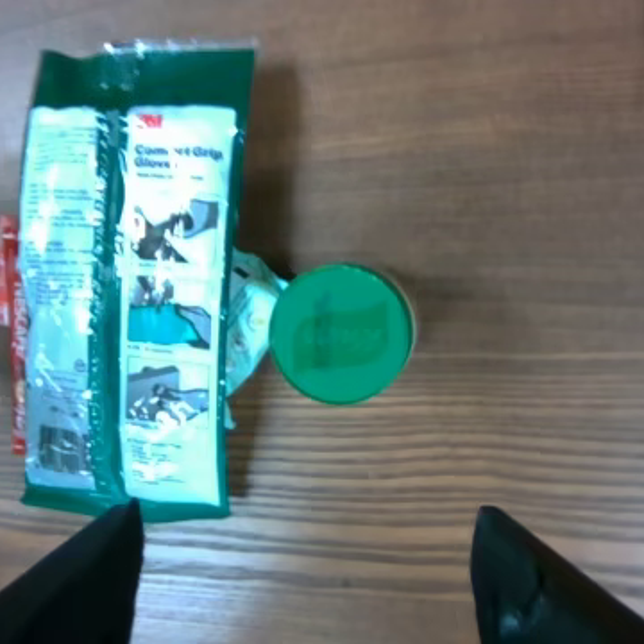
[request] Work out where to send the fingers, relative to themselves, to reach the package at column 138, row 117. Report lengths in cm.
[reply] Approximately 9.5 centimeters to the left, 4.0 centimeters up and 26.8 centimeters forward.
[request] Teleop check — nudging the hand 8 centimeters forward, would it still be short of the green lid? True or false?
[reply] true
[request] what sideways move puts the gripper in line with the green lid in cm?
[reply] Approximately 1.5 centimeters to the right.
